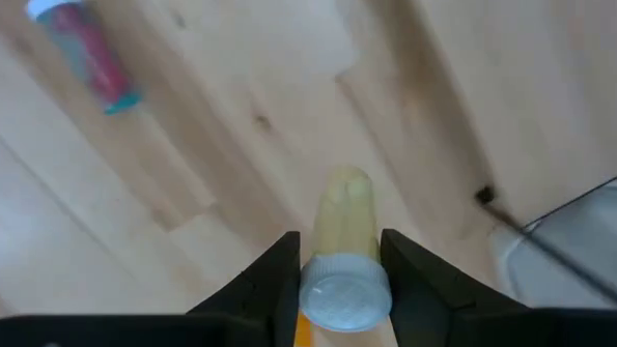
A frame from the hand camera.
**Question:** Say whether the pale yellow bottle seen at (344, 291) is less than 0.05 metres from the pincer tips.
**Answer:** Yep.

